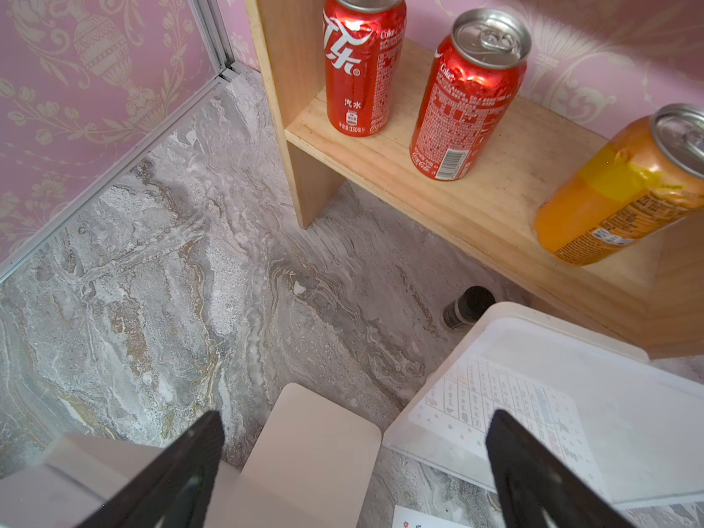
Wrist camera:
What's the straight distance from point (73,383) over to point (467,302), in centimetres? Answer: 53.9
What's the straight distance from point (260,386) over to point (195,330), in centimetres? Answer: 12.7
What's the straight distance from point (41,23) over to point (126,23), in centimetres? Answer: 11.7
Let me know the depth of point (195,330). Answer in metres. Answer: 0.441
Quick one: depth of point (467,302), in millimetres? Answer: 369
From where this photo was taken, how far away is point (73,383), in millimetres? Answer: 408
